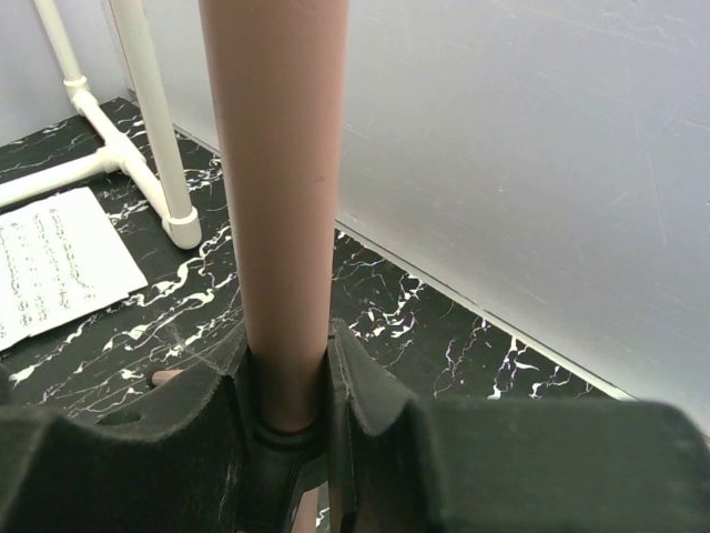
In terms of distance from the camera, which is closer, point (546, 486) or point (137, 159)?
point (546, 486)

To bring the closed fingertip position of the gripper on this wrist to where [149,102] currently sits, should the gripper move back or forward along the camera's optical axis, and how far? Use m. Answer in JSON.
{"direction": "forward", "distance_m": 0.261}

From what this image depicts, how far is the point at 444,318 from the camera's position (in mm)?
511

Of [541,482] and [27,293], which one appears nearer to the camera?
[541,482]

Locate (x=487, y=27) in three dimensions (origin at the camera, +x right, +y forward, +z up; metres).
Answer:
(0.104, 0.392, 0.190)

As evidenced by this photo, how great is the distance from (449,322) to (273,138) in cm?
46.1

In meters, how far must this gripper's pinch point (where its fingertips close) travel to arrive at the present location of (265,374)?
0.040

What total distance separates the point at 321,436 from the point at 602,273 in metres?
0.392

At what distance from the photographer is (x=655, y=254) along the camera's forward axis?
15.90 inches

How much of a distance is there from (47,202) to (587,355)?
25.31 inches

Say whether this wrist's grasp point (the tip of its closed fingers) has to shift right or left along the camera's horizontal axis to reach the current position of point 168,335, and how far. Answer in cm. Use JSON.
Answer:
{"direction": "left", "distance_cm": 16.7}

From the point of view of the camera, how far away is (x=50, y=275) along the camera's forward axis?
499mm

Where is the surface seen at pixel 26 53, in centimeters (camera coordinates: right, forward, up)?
(-46.9, 64.6, 30.3)

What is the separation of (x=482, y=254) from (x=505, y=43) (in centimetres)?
20.4

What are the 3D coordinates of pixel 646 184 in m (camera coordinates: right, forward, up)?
(0.219, 0.381, 0.062)

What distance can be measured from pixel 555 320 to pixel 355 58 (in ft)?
1.071

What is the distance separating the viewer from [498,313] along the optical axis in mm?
520

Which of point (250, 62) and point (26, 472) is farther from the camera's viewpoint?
point (250, 62)

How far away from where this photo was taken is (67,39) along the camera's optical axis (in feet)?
2.156

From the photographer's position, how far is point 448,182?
48.9 cm

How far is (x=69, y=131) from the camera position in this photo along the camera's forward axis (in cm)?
68.8

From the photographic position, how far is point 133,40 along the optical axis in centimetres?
36.7

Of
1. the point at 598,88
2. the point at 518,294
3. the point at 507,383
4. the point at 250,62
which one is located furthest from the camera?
the point at 518,294

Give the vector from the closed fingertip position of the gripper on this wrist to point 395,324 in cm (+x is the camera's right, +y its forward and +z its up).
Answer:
(6.0, 35.1, -4.1)

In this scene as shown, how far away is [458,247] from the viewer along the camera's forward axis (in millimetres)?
522

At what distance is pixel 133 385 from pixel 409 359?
26.1 cm

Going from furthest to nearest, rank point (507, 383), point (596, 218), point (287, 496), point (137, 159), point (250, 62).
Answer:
point (137, 159)
point (507, 383)
point (596, 218)
point (287, 496)
point (250, 62)
